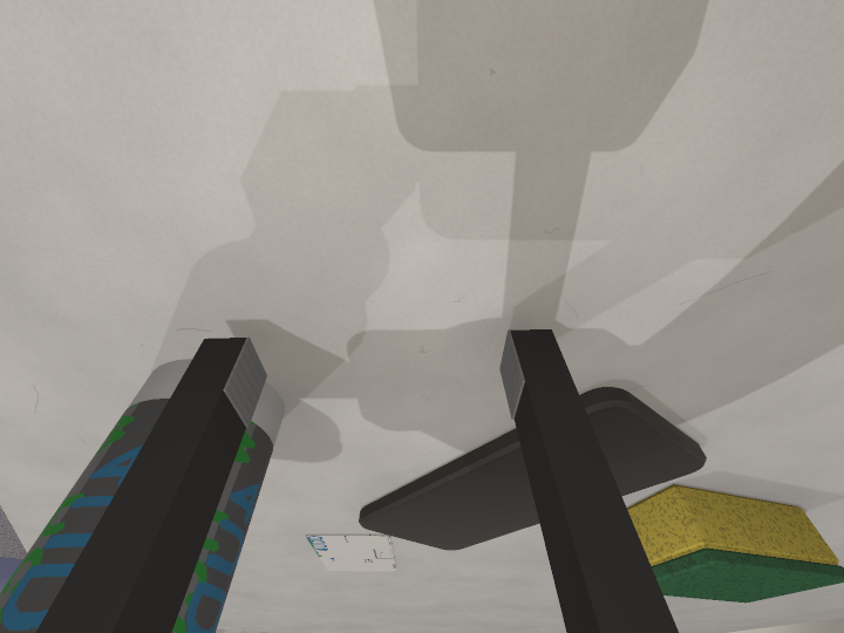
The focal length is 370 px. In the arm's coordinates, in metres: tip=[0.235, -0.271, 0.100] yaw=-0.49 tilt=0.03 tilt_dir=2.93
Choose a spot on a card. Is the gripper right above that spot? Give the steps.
Card: at (354, 551)
Going straight down, the gripper lands at: (383, 334)
Gap right in the picture ~ -0.036 m
Gap up in the picture ~ -0.214 m
Picture right, in the arm's axes = (cos(yaw), sin(yaw)) = (cos(-0.49), sin(-0.49)) = (0.882, -0.471)
Picture up, in the arm's axes = (-sin(yaw), cos(yaw)) = (0.471, 0.882)
Move = gap right * picture right + gap up * picture up = -0.036 * (0.882, -0.471) + (-0.214) * (0.471, 0.882) = (-0.133, -0.172) m
Goal = tip + move = (0.235, -0.271) + (-0.133, -0.172) = (0.102, -0.443) m
Length of the move = sqrt((-0.133)**2 + (-0.172)**2) = 0.217 m
Lined up (within 0.02 m)? 0.217 >= 0.02, so no
